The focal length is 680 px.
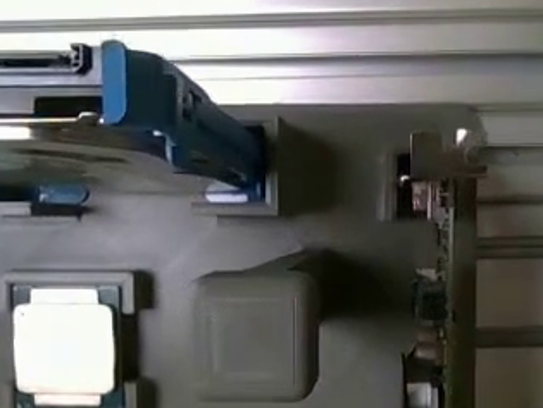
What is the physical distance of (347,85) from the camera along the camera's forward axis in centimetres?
29.9

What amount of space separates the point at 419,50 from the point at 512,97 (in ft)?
0.148

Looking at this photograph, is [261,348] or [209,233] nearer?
[261,348]

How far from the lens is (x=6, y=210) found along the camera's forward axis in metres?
0.276

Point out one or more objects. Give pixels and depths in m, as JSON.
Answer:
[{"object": "gpu", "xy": [440, 291], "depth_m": 0.215}]

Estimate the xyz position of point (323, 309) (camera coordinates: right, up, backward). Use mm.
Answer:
(22, -45, -291)

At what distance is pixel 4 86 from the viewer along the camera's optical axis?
15.3 cm

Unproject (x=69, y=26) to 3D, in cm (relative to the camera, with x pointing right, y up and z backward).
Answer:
(-8.7, 7.7, -32.3)

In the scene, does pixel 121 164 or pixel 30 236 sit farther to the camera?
pixel 30 236

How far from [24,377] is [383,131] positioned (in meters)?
0.183

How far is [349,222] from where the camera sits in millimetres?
291

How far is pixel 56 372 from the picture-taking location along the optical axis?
29.5 centimetres

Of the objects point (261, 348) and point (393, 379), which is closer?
point (261, 348)

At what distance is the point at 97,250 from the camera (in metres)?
0.309

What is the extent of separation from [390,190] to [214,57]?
0.108m

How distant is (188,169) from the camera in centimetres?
19.7

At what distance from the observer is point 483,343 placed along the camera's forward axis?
0.285m
